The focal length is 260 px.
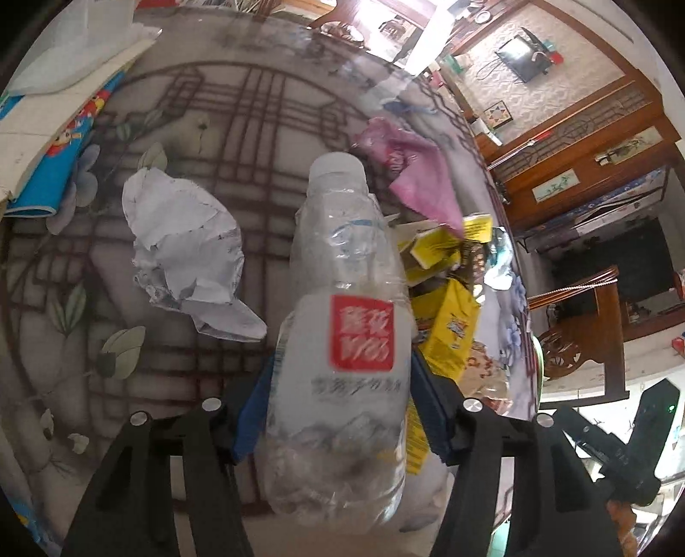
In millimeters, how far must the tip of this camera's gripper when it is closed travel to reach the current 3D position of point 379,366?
39

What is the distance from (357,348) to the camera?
0.10 meters

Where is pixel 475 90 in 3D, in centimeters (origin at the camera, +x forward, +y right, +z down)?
(218.7, 158.5, -237.6)

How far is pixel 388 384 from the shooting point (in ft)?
0.31

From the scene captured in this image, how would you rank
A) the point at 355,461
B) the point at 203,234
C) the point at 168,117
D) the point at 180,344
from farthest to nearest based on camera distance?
the point at 168,117
the point at 180,344
the point at 203,234
the point at 355,461

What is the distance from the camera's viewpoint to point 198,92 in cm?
17.2

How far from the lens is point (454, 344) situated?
6.21 inches

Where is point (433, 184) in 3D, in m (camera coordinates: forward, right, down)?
(0.177, 0.068, -0.078)

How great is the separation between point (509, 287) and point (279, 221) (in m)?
0.32

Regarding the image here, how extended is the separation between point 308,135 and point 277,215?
0.333 ft

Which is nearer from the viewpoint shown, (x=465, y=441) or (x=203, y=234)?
(x=465, y=441)

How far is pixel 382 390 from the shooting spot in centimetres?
9.2

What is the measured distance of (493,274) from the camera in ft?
0.97

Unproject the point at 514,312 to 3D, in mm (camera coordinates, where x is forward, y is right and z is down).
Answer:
(336, 259, 36)

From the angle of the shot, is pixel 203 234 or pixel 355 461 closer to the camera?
pixel 355 461

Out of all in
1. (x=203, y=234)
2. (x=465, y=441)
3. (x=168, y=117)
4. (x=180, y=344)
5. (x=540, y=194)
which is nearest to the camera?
(x=465, y=441)

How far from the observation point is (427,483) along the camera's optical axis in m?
0.19

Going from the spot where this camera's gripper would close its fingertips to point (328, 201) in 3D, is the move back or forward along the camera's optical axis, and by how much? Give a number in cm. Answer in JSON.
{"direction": "forward", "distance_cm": 2.6}

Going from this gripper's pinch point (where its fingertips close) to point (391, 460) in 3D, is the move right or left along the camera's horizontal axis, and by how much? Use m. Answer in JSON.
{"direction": "right", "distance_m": 0.020}

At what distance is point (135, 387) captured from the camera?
109 mm

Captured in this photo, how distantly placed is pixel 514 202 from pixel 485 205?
2188 mm

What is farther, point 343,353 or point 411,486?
point 411,486

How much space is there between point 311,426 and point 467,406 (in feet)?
0.18

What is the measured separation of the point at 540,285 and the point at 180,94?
10.742 feet

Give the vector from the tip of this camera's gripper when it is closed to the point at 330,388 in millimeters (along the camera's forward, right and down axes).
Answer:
(-41, -4, 1)

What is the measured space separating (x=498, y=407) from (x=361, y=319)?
0.17 metres

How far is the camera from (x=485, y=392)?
0.18 m
